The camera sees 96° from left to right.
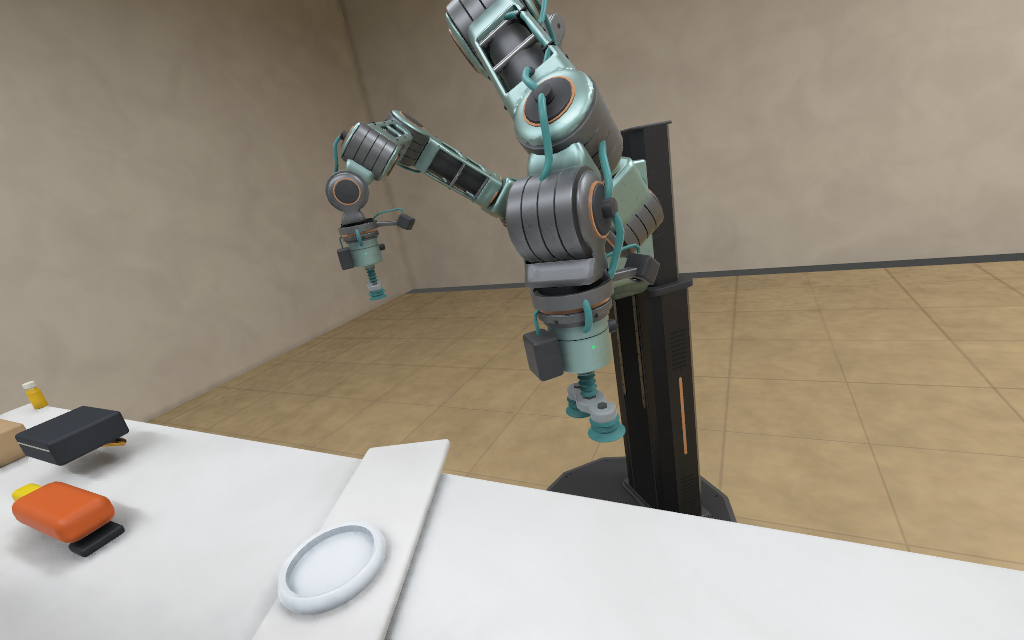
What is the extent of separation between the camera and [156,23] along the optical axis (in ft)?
11.025

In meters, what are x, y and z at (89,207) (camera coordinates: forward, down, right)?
(3.004, -0.732, -2.750)

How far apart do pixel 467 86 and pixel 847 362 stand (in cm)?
402.7

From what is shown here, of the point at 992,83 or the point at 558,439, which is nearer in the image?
the point at 558,439

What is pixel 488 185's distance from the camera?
112.4cm

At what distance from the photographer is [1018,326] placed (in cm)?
235.4

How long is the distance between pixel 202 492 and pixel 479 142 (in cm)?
446.5

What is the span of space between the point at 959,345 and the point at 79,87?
5299 millimetres

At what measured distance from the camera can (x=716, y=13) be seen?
354.9cm

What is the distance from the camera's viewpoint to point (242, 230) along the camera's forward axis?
3.903 meters

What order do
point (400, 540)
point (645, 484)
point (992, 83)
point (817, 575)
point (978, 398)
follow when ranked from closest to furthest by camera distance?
1. point (817, 575)
2. point (400, 540)
3. point (645, 484)
4. point (978, 398)
5. point (992, 83)

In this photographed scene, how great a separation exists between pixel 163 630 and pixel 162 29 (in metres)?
4.345

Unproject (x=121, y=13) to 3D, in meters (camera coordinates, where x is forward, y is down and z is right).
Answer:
(3.174, -2.108, -2.686)

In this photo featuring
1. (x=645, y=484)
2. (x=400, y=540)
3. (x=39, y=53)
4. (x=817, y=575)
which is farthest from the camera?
(x=39, y=53)

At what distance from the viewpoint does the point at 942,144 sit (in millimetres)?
3267

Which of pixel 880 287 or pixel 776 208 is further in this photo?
pixel 776 208

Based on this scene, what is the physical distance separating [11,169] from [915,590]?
13.643 feet

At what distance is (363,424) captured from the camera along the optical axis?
8.646 feet

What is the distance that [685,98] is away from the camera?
383.8 cm

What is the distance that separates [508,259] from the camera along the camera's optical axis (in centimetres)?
510.8

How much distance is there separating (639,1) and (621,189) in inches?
155.76

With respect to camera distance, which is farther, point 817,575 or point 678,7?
point 678,7

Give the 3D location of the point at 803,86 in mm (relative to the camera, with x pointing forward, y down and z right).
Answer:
(3482, -1762, 2200)
